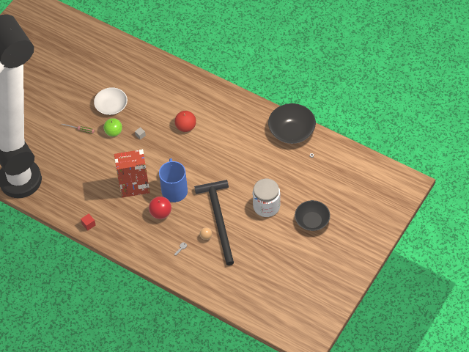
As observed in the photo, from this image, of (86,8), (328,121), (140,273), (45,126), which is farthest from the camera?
(86,8)

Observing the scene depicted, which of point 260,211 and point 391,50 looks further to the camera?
point 391,50

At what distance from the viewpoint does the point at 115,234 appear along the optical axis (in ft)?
14.024

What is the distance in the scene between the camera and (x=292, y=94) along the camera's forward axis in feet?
17.882

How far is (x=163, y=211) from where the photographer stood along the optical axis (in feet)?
13.944

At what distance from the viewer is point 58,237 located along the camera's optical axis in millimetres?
5115

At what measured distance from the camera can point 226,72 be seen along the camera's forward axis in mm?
5526

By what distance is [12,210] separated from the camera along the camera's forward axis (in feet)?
17.024

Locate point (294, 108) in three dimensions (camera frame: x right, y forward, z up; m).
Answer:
(0.205, 4.479, 0.230)

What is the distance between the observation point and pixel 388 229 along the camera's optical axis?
425.0 centimetres

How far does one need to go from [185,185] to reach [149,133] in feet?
0.941

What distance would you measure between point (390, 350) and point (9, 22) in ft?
6.237

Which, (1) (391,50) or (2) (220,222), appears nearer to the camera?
(2) (220,222)

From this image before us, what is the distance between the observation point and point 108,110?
14.897 feet

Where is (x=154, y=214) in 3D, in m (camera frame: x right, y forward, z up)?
(-0.259, 4.259, -0.124)

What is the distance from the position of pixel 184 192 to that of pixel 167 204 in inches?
3.40

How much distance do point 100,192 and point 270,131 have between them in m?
0.603
